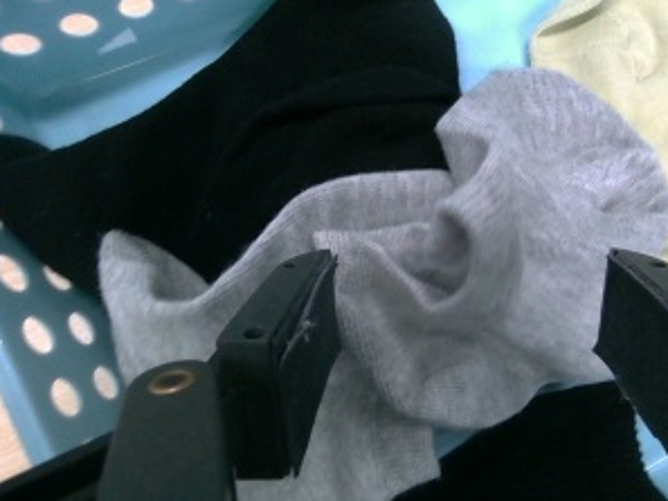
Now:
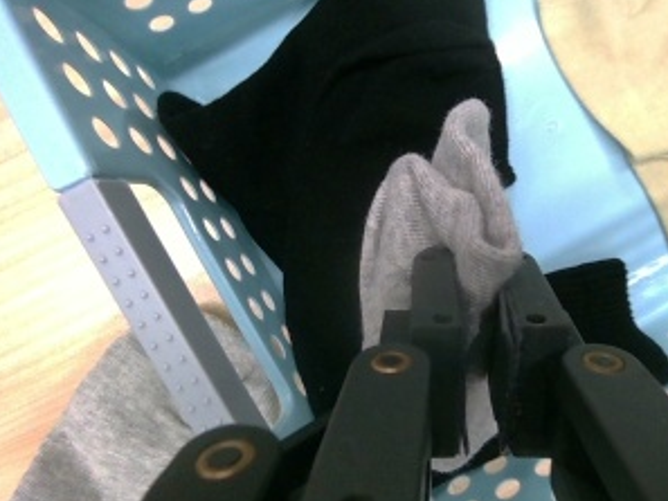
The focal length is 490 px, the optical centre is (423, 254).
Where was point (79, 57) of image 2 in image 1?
out of view
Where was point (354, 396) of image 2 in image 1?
on the gripper
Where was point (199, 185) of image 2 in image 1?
[38, 270]
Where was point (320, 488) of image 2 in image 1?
on the gripper
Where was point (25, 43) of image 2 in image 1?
out of view
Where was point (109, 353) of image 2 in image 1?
out of view
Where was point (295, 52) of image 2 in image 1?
[206, 95]
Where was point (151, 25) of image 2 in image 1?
[3, 45]
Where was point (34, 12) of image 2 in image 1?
out of view
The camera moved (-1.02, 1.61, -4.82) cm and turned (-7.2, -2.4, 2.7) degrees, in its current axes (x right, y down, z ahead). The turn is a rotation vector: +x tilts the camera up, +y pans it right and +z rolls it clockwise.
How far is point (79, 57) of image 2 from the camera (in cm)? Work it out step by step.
Match in image 1: out of view, so can't triangulate
Depth by eye ~ 13.2 cm
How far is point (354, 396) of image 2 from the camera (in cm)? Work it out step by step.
Match in image 1: it moves with the camera, so can't triangulate
Depth by eye ~ 6.4 cm
